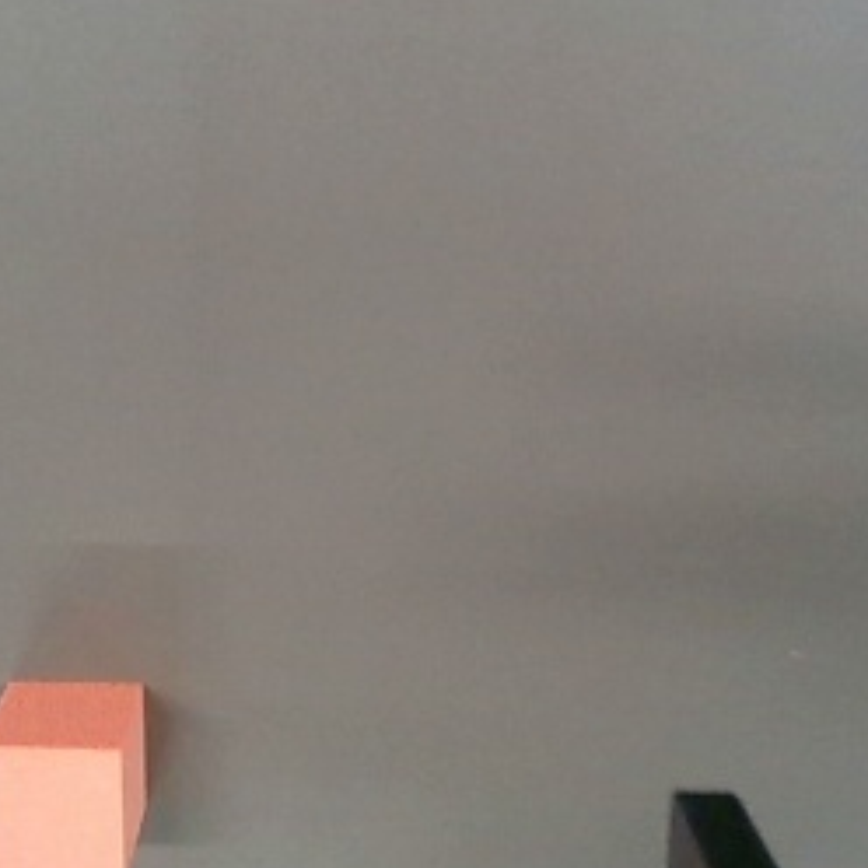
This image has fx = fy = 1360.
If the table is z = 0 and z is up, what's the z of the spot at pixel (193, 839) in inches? 0.0 inches
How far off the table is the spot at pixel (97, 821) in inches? 2.2 inches
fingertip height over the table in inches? 16.2 inches
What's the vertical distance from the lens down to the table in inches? 21.9 inches
